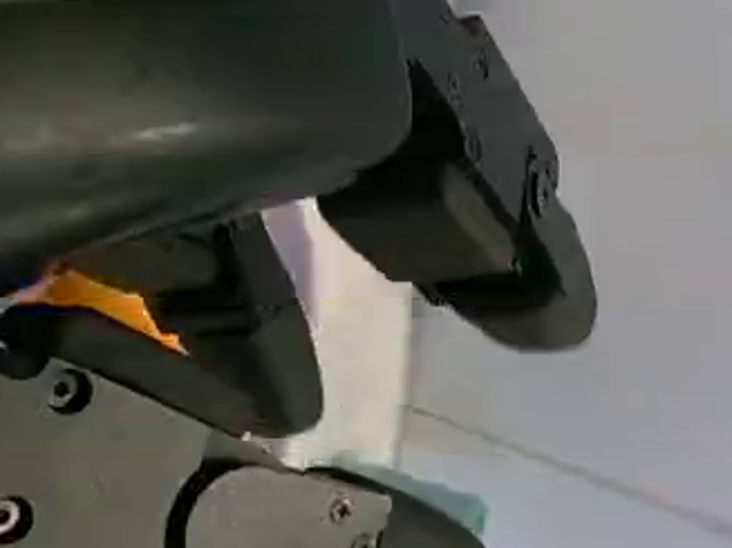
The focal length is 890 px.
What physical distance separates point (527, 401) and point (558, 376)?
0.097ft

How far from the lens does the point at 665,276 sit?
507 millimetres

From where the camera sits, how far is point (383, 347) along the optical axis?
569 mm

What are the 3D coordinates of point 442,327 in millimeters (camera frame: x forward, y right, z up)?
(591, 51, -37)

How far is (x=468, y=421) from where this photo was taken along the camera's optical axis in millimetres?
604

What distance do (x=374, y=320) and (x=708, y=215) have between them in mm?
203

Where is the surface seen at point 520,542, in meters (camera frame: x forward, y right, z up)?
(0.614, 0.111, -0.194)

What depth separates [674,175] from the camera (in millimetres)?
487

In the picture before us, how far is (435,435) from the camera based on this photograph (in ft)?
2.037

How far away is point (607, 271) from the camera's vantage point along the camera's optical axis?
523mm

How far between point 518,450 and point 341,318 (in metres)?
0.184

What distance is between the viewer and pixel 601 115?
496 millimetres

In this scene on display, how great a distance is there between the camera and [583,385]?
55.4cm

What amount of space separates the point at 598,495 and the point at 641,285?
0.502 ft

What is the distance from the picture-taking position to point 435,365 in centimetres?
60.3

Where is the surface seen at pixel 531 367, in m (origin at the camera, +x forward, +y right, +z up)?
(0.568, 0.108, -0.062)
